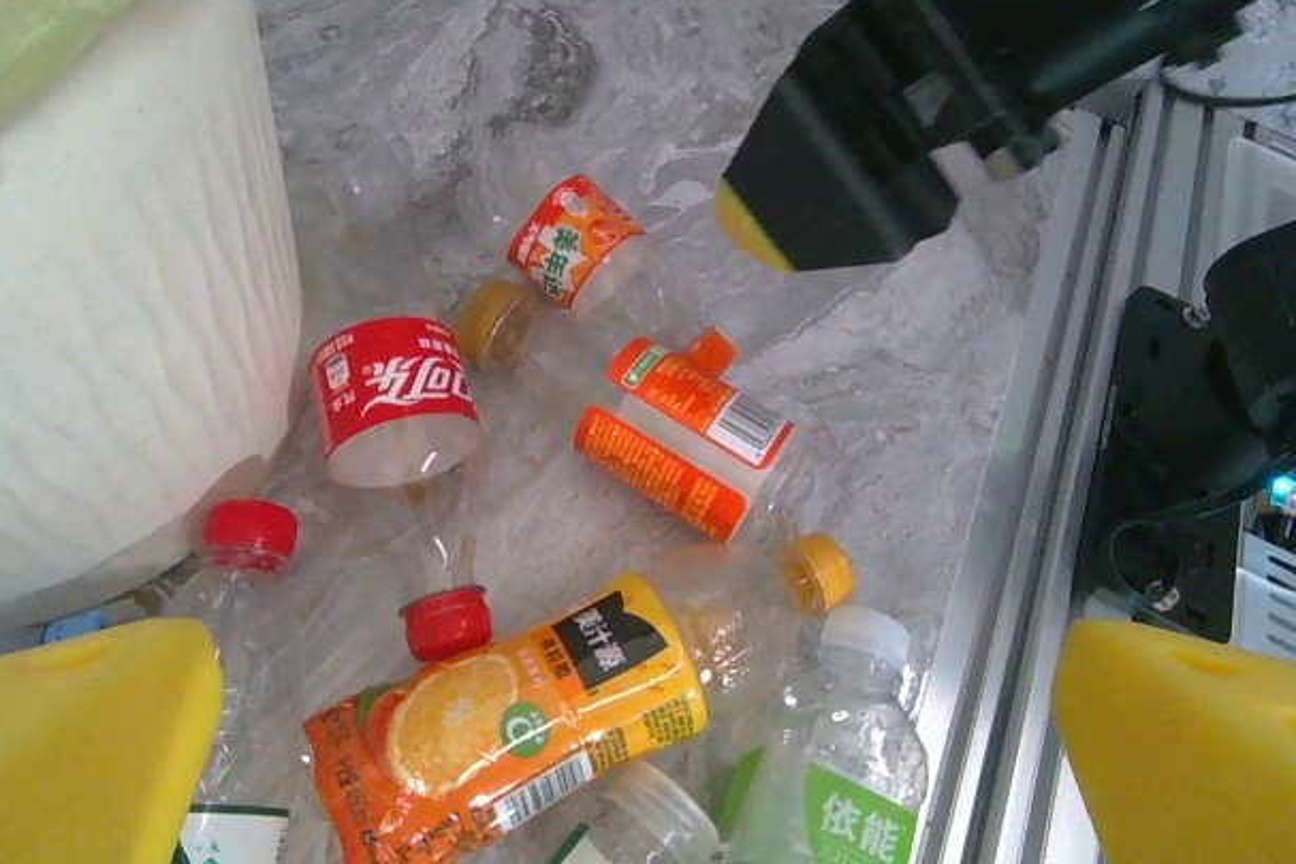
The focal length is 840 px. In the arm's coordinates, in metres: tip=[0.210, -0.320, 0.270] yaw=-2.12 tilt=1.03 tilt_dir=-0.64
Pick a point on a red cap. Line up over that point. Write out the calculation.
Red cap: pixel (449, 624)
Where the gripper would land: (542, 819)
Offset right in the image: about -0.036 m
Offset up in the image: about 0.059 m
Image right, in the arm's axes = (cos(yaw), sin(yaw)) = (cos(-2.12), sin(-2.12)) = (-0.522, -0.853)
Image up, in the arm's axes = (-sin(yaw), cos(yaw)) = (0.853, -0.522)
Move = offset right * image right + offset up * image up = -0.036 * (-0.522, -0.853) + 0.059 * (0.853, -0.522) = (0.069, 0.000) m
Target = tip + move = (0.210, -0.320) + (0.069, 0.000) = (0.279, -0.320) m
Distance to move = sqrt(0.069^2 + 0.000^2) = 0.069 m
Lined up already (within 0.02 m)? 0.069 >= 0.02, so no
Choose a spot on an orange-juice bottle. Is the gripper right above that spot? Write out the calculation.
Orange-juice bottle: pixel (434, 762)
Where the gripper would land: (542, 819)
Offset right in the image: about -0.035 m
Offset up in the image: about 0.013 m
Image right, in the arm's axes = (cos(yaw), sin(yaw)) = (cos(-2.12), sin(-2.12)) = (-0.522, -0.853)
Image up, in the arm's axes = (-sin(yaw), cos(yaw)) = (0.853, -0.522)
Move = offset right * image right + offset up * image up = -0.035 * (-0.522, -0.853) + 0.013 * (0.853, -0.522) = (0.029, 0.023) m
Target = tip + move = (0.210, -0.320) + (0.029, 0.023) = (0.239, -0.297) m
Distance to move = sqrt(0.029^2 + 0.023^2) = 0.037 m
Lined up (within 0.02 m)? 0.037 >= 0.02, so no
